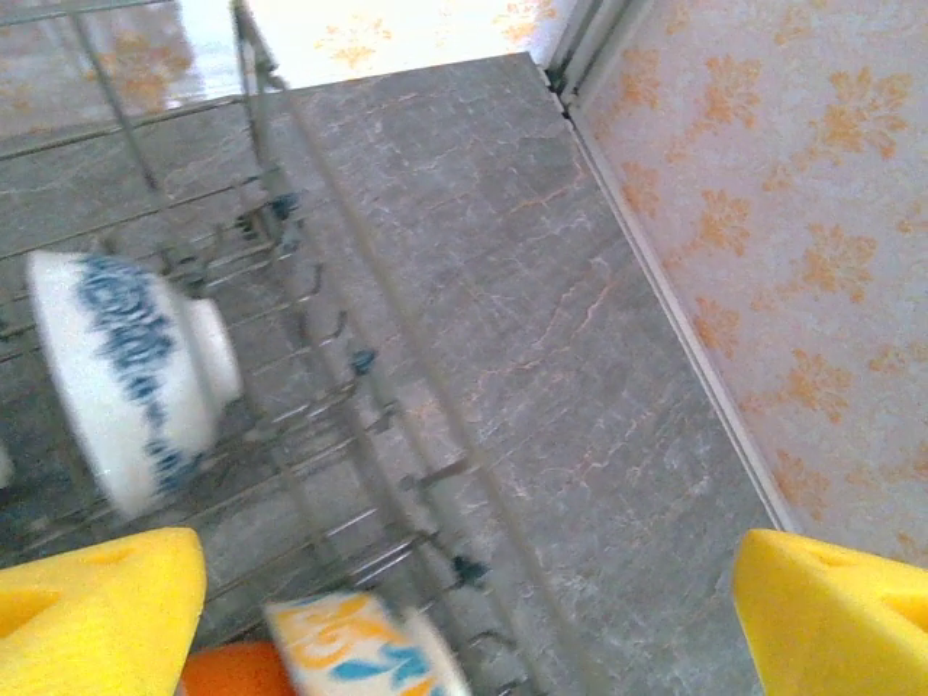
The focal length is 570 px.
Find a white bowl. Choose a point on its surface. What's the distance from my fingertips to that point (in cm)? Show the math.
Where the fingertips would meet: pixel (472, 556), depth ≈ 9.3 cm
White bowl: pixel (139, 355), depth ≈ 20.1 cm
Ahead = object depth − fingertip depth = 20.1 − 9.3 = 10.8 cm
Right of the fingertips ≈ -11.8 cm
Down from the fingertips ≈ -3.1 cm
Total distance = √(ahead² + right² + down²) = √(10.8² + (-11.8)² + (-3.1)²) = 16.3 cm
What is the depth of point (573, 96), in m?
0.523
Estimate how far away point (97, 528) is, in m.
0.304
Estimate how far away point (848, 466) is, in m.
0.410
